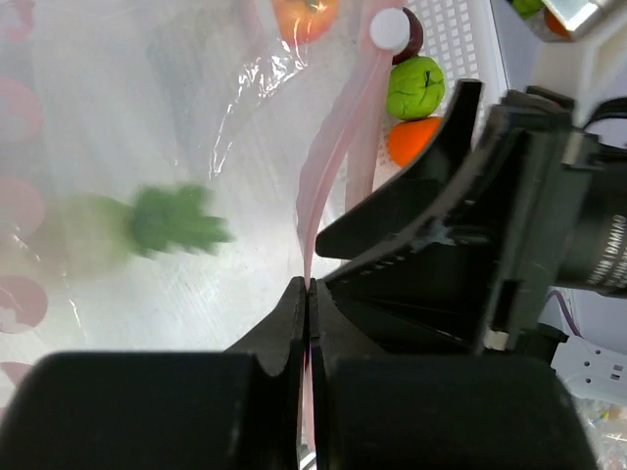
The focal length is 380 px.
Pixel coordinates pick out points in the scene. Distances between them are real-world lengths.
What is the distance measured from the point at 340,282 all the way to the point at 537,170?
0.259ft

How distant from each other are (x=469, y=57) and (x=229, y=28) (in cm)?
26.0

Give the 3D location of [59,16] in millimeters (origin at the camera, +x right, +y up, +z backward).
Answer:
(-198, 172, -292)

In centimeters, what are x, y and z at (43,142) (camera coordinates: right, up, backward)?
(-21.1, 7.5, -29.4)

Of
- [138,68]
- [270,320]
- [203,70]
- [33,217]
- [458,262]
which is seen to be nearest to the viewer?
[270,320]

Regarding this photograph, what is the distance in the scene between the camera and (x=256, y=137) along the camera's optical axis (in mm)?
384

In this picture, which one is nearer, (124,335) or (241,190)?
(124,335)

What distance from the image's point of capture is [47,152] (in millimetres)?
295

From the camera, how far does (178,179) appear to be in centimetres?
34.9

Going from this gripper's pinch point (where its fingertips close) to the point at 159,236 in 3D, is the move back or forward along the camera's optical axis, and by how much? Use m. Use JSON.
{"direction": "forward", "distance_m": 0.195}

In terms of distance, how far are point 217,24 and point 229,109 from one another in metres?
0.076

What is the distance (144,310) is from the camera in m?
0.343

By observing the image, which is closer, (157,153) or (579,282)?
(579,282)

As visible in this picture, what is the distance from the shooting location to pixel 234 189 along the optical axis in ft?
1.238

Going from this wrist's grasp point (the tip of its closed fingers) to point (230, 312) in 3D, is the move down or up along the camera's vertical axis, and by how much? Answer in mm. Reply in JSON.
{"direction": "down", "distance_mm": 56}

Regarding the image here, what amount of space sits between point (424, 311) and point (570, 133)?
0.077m

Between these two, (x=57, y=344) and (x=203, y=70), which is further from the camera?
(x=203, y=70)

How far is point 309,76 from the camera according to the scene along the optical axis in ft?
1.338

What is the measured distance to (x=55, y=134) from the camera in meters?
0.297

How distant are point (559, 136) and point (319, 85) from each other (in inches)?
13.66

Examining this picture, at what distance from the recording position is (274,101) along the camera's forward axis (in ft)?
1.280

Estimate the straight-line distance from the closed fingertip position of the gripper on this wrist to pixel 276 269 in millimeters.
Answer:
264

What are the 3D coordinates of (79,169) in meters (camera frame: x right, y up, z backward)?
(-0.191, 0.056, -0.308)

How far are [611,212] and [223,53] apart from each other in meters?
0.339

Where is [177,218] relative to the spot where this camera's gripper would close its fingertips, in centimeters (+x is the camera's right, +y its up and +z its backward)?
(-12.5, 3.8, -20.2)

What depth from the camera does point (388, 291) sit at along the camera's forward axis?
14.9 centimetres

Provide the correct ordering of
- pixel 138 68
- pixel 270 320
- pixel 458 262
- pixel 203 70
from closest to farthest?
pixel 270 320 < pixel 458 262 < pixel 138 68 < pixel 203 70
